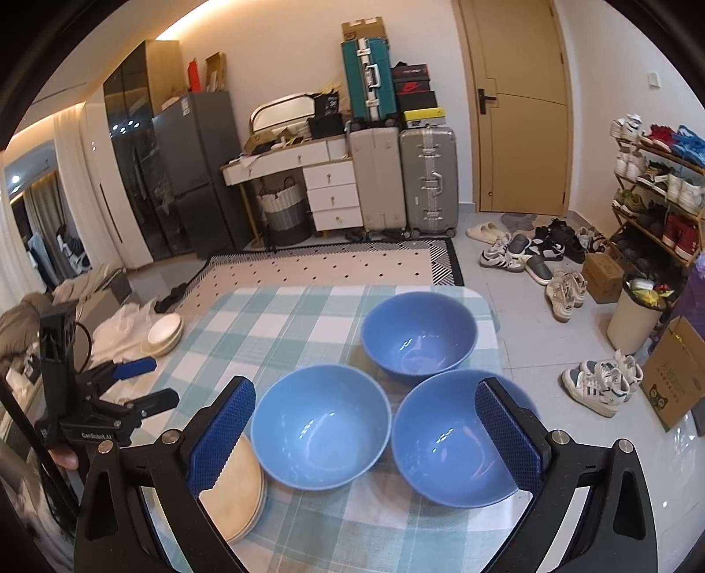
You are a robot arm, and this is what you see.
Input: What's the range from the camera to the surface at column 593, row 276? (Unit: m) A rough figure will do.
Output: 1.2
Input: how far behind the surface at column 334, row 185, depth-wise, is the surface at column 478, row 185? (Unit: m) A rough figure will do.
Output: 0.3
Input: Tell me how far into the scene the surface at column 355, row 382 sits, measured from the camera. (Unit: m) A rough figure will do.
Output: 0.4
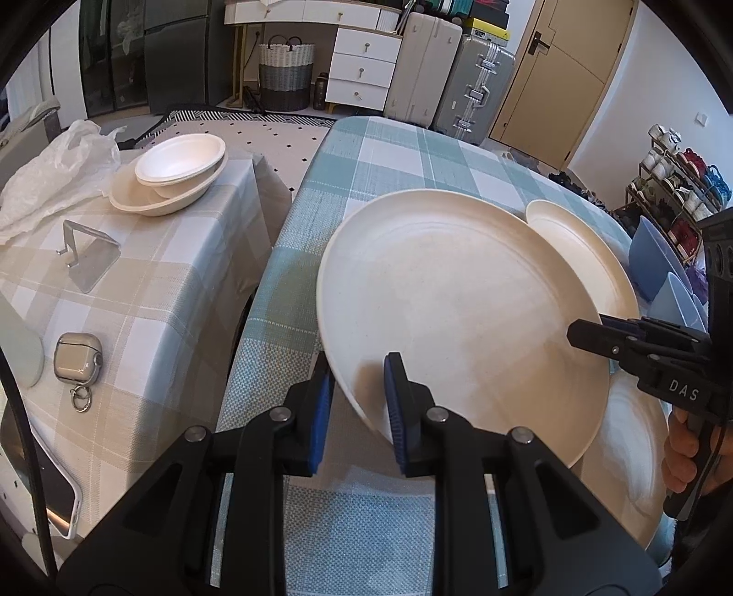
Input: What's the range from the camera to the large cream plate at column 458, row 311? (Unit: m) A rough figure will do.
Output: 0.2
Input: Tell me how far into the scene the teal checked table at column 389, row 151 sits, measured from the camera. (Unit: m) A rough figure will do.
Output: 0.4
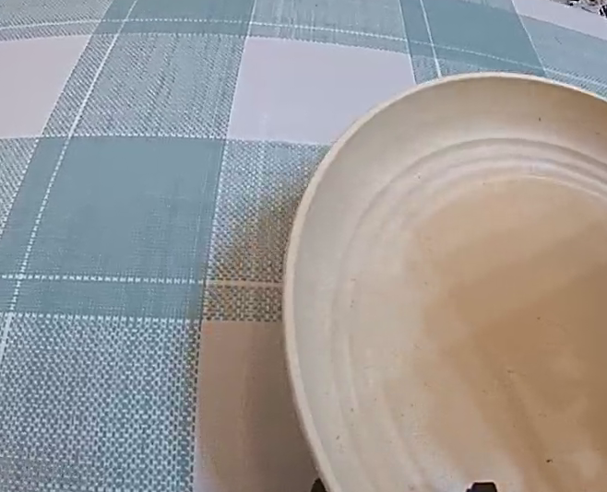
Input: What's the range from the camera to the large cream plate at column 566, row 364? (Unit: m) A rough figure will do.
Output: 0.2
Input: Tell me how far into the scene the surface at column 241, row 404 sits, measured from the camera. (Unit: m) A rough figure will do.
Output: 0.2
